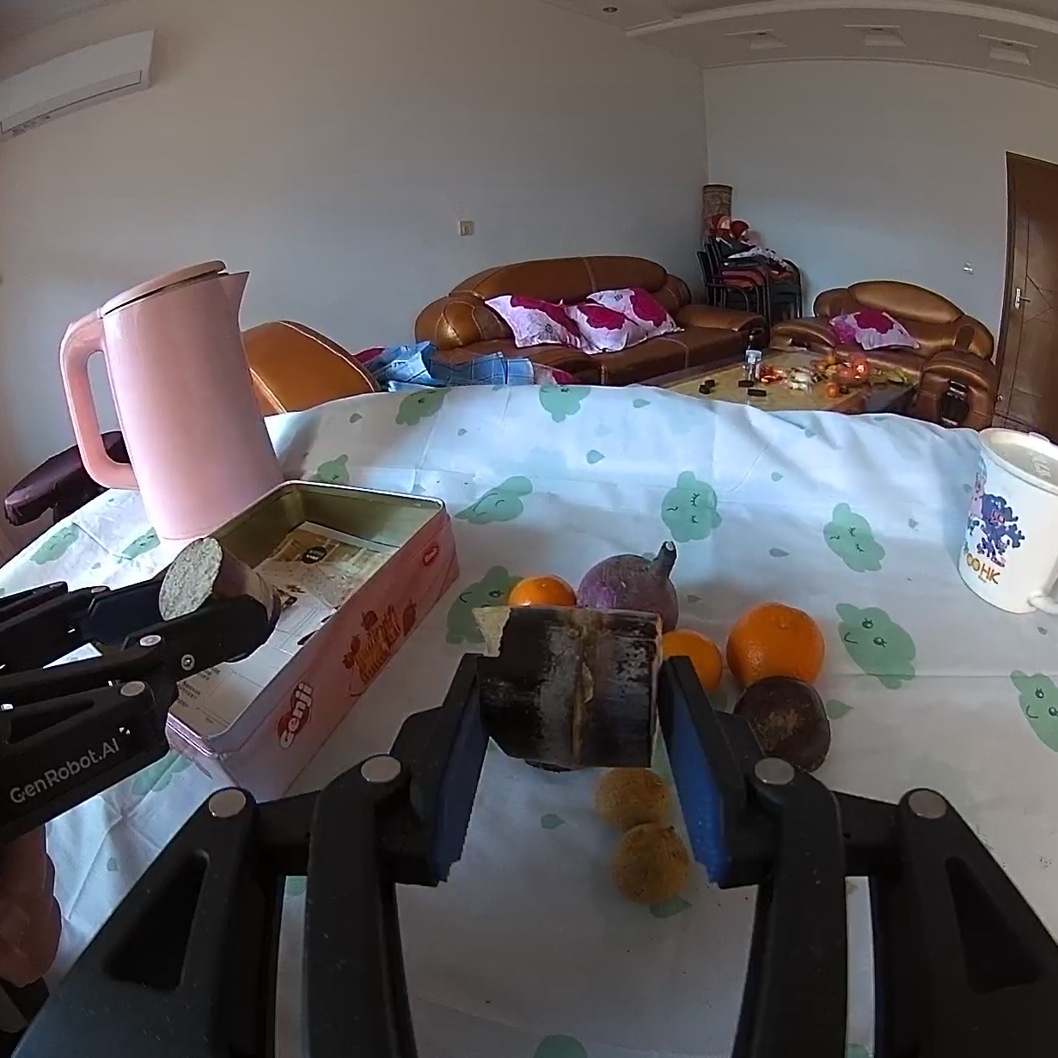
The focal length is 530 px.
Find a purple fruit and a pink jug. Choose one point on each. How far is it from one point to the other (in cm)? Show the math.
Purple fruit: pixel (631, 583), depth: about 24.1 cm
Pink jug: pixel (201, 455), depth: about 34.5 cm
Difference across the image: about 33.7 cm
Depth difference = 34.5 - 24.1 = 10.4 cm
Distance = sqrt(difference across the image^2 + depth difference^2) = sqrt(33.7^2 + 10.4^2) = 35.3 cm
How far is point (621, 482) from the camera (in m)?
0.40
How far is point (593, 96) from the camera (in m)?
2.72
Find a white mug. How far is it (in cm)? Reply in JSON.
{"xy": [1012, 504], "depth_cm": 23.2}
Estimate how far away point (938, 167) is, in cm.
243.4
